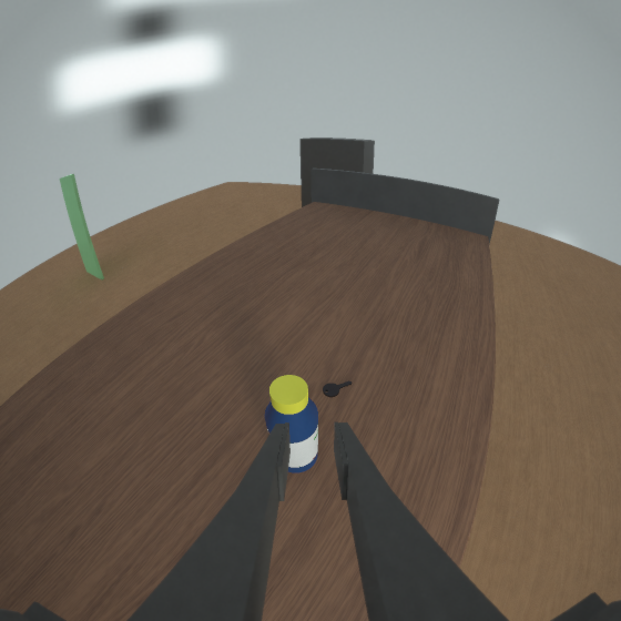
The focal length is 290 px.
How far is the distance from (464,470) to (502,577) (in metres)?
0.94

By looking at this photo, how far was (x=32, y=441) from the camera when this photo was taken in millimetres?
250

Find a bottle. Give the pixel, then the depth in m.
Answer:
(299, 419), 0.221 m

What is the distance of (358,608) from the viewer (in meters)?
0.15

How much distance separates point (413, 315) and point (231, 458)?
0.36 meters

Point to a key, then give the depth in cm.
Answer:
[334, 388], 35.6 cm

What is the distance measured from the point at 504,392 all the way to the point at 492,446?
350mm

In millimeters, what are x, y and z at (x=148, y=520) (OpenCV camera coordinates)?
(-163, 210, 209)

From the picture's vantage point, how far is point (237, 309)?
1.647 ft

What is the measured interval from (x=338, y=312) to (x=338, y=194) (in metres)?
0.68

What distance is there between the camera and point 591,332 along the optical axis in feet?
5.07

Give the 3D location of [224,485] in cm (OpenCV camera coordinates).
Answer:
(-8.7, 17.7, 25.3)

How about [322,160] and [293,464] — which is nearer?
[293,464]

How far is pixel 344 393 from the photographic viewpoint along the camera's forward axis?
35.4 centimetres

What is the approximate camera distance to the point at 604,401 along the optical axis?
104.2 cm

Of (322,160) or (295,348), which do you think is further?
(322,160)

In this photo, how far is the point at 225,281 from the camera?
1.923 ft

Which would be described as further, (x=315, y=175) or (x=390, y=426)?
(x=315, y=175)

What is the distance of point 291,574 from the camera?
0.18 meters
